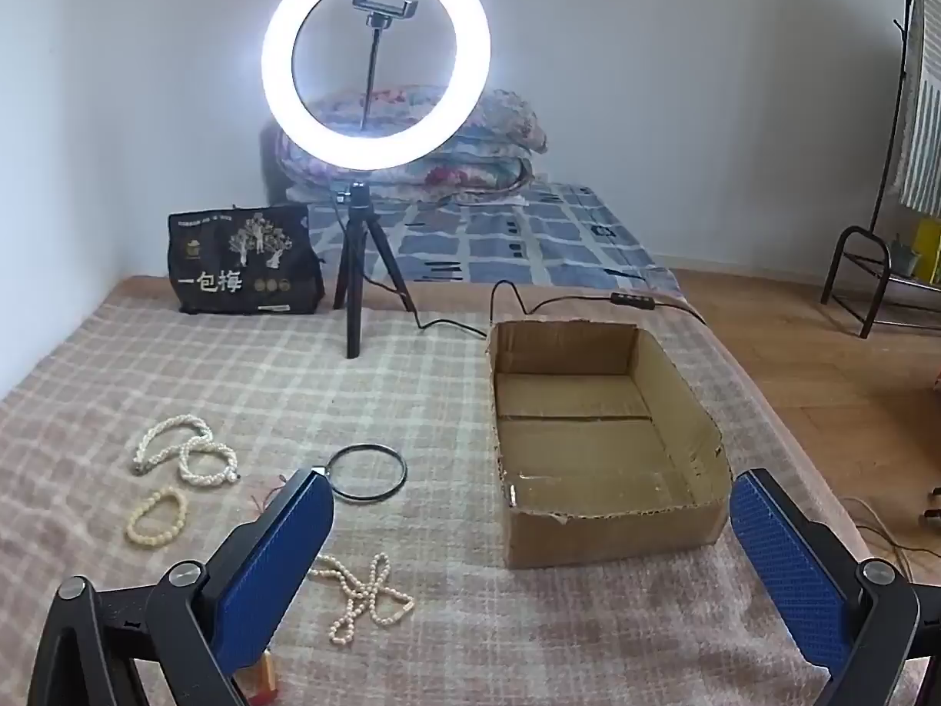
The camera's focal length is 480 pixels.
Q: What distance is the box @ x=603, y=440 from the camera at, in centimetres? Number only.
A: 42.9
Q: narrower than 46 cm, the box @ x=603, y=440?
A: Yes.
